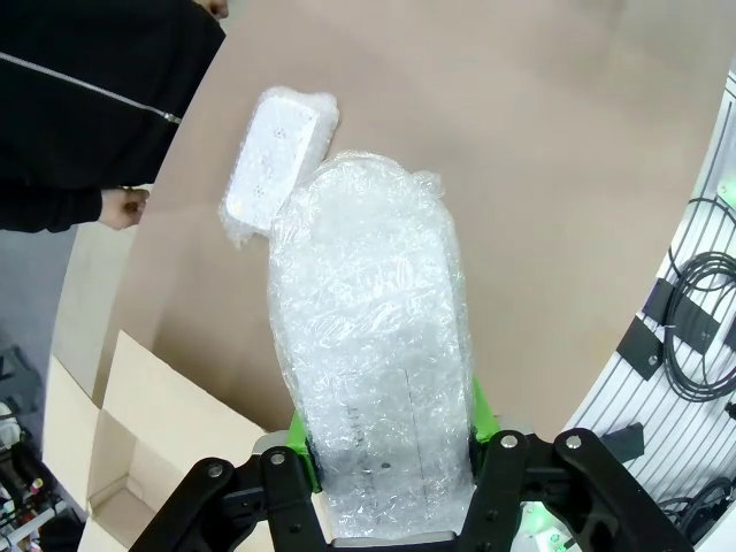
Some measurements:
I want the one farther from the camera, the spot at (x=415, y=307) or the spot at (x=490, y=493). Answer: the spot at (x=415, y=307)
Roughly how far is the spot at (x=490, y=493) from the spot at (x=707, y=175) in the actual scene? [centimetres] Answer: 69.2 centimetres
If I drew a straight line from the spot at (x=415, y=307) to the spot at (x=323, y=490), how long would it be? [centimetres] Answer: 6.5 centimetres
